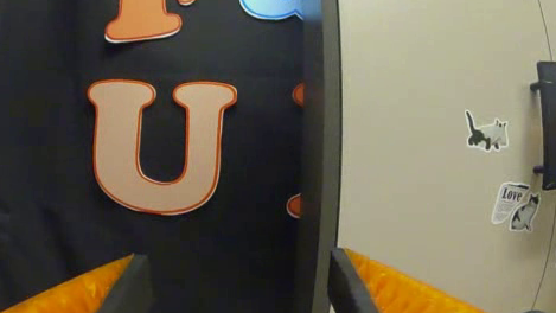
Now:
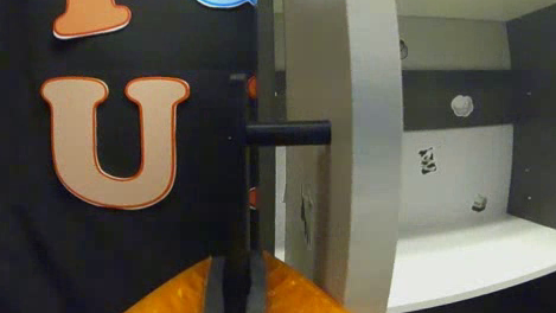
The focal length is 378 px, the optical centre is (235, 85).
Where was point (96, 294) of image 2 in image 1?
hidden
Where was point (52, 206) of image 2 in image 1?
[86, 210]
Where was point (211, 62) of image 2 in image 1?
[259, 70]
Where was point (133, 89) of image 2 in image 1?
[181, 93]
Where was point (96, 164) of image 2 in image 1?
[137, 167]
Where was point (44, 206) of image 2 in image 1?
[77, 210]
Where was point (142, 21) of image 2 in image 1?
[193, 30]
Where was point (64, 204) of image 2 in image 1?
[99, 208]
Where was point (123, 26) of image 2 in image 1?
[174, 33]
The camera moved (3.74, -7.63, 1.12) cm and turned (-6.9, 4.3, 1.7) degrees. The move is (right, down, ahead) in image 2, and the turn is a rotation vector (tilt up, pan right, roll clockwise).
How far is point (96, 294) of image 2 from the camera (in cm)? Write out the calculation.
Match in image 1: hidden, so can't triangulate
Depth by eye ≈ 77.2 cm
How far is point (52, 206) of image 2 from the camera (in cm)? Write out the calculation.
Match in image 1: (86, 210)
Lens distortion: too large to triangulate
Depth by eye ≈ 74.6 cm
